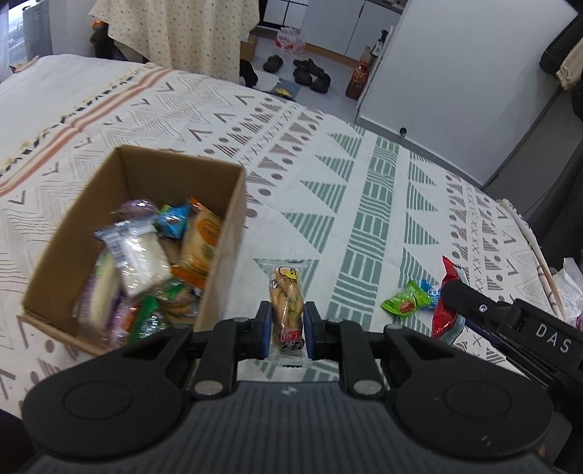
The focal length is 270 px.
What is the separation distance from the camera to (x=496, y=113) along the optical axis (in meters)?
1.025

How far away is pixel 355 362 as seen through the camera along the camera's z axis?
7.1 centimetres

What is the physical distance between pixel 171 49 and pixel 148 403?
2.989 feet

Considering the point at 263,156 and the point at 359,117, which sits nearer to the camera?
the point at 263,156

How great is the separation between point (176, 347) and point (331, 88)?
1.997 metres

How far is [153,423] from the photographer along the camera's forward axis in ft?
0.142

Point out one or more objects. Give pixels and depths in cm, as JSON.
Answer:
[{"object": "green packet", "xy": [405, 300], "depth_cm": 30.5}, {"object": "cream cover", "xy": [364, 190], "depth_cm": 43.7}, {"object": "open cardboard box", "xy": [233, 204], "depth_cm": 22.4}]

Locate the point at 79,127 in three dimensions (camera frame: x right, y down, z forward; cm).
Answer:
(-41.9, -23.3, 38.7)

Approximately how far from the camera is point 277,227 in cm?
34.9

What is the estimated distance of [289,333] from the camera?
135 millimetres

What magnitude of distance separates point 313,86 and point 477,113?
1.051 meters

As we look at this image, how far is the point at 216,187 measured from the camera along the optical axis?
10.80 inches

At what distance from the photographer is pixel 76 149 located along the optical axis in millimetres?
356

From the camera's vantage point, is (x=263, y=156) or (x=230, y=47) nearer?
(x=263, y=156)

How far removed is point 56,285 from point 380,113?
63.32 inches

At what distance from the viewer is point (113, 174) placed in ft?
0.808

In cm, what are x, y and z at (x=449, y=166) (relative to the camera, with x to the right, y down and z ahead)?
(98.0, -46.6, 138.8)

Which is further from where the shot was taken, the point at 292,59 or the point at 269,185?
the point at 292,59
